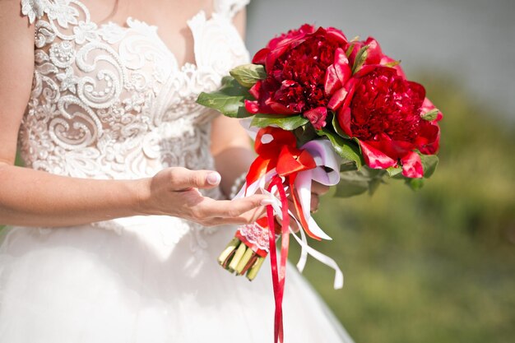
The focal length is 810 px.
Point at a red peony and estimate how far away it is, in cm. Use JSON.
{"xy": [388, 119], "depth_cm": 102.0}
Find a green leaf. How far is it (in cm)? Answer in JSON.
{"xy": [279, 121], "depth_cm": 103.4}
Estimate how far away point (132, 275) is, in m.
1.112
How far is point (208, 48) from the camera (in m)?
1.188
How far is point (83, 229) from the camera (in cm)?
113.1
